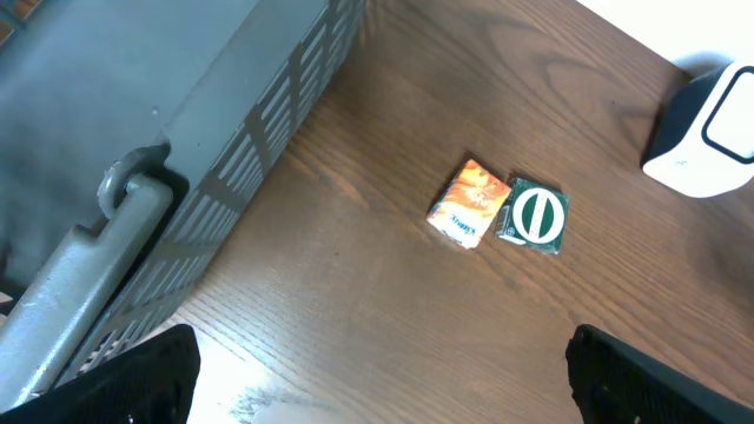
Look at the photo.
lateral/vertical alignment correction for the grey basket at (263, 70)
Give it in millimeters. No need to be exact. Answer in a sentence.
To line the gripper up with the grey basket, it should move 55 mm left and 54 mm up.
Tell me the sideways offset of the orange packet relative to the end effector. Give it in millimeters. No need to be exact. Answer in a sentence.
Seen from the wrist camera, the orange packet is offset from the fingertips by 86 mm right.
How much further along its pointing direction must the tool tip go to reach the level of the orange packet? Give it in millimeters. No need to be exact. Answer in a sentence.
For the fingertips to be even with the orange packet, the arm must advance 266 mm.
How far past the fingertips, in the pointing direction, is the grey basket? Give it in millimeters. No need to be exact. Answer in a sentence.
The approach-axis offset between the TCP and the grey basket is 121 mm.
